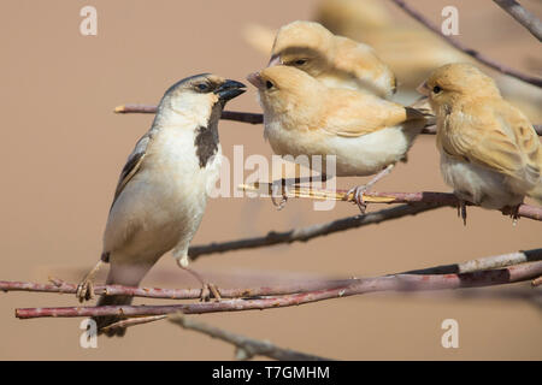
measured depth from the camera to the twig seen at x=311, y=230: 0.587 metres.
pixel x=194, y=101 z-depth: 0.504 metres.
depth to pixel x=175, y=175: 0.511 metres.
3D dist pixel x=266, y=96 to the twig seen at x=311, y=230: 0.084 metres.
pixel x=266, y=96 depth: 0.529 metres.
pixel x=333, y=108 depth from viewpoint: 0.532 metres.
